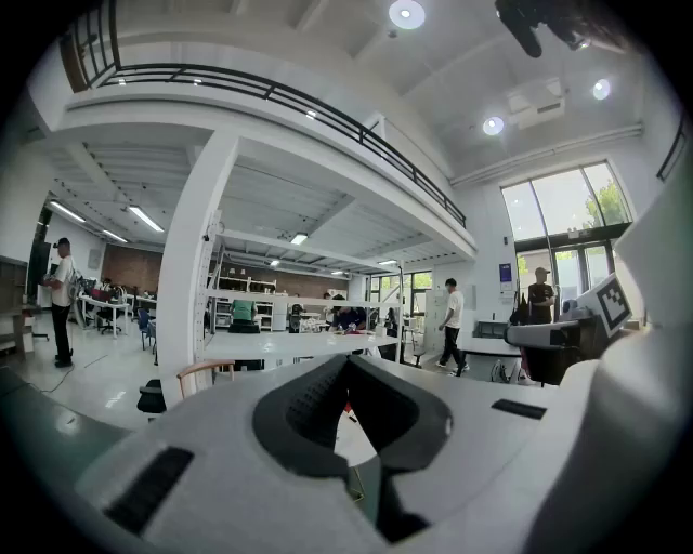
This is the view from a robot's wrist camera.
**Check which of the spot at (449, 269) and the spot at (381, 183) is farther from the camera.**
The spot at (449, 269)

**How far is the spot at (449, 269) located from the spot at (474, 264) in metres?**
About 0.73 m

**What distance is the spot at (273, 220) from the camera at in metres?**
About 2.86 m

